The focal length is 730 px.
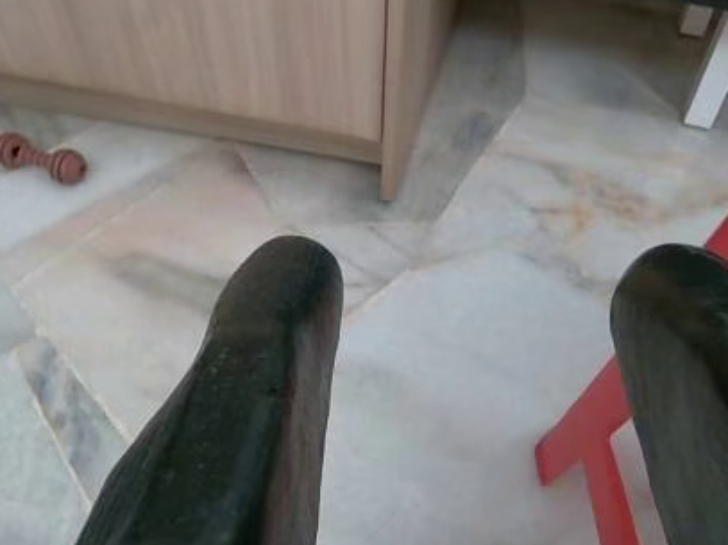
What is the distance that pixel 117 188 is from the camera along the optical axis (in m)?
0.86

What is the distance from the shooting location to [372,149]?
0.80m

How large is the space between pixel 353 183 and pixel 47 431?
1.371ft

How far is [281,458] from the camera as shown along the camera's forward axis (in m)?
0.07

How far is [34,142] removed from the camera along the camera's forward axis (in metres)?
0.91

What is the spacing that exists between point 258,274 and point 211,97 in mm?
740

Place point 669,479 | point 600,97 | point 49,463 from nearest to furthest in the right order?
point 669,479 < point 49,463 < point 600,97

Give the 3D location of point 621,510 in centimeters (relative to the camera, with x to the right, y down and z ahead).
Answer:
(17.3, 16.0, 47.1)

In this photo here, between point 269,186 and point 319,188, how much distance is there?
0.06 metres

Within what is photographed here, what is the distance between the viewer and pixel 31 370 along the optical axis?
701 millimetres

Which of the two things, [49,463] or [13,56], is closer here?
[49,463]

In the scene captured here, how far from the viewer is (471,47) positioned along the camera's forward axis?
106.7cm

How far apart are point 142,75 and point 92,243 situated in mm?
190

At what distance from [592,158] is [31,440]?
704mm

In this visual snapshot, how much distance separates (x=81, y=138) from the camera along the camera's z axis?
0.91m

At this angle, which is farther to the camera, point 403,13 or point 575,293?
point 575,293

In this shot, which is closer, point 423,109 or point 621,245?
point 621,245

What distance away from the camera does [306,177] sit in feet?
2.87

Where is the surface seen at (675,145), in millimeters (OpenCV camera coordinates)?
(419, -170, 929)

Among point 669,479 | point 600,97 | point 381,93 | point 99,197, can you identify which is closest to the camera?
point 669,479

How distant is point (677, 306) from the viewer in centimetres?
8.3

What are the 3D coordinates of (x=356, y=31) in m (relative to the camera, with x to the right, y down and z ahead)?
(-0.005, -0.230, 0.685)
